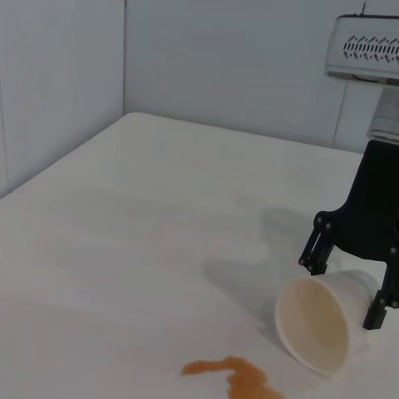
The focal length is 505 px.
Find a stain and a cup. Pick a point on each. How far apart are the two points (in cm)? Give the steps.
Stain: at (231, 378), depth ≈ 39.8 cm
Cup: at (318, 319), depth ≈ 42.6 cm
Gap in the image plane ≈ 8.5 cm
Depth gap = 42.6 - 39.8 = 2.8 cm
Distance = sqrt(gap in the image plane^2 + depth gap^2) = sqrt(8.5^2 + 2.8^2) = 8.9 cm
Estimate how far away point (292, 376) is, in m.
0.407
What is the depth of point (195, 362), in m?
0.409
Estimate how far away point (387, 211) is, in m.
0.396
